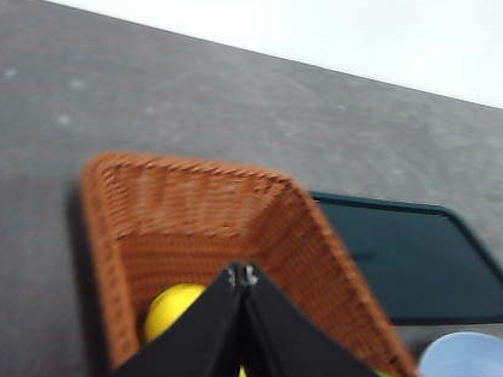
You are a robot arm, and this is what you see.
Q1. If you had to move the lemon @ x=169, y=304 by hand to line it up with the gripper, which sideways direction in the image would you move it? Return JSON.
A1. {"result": "right"}

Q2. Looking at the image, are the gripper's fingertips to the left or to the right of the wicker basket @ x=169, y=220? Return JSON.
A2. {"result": "right"}

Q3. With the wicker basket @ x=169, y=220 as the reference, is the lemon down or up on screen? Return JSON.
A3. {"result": "down"}

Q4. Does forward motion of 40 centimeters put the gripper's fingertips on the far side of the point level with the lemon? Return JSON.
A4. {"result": true}

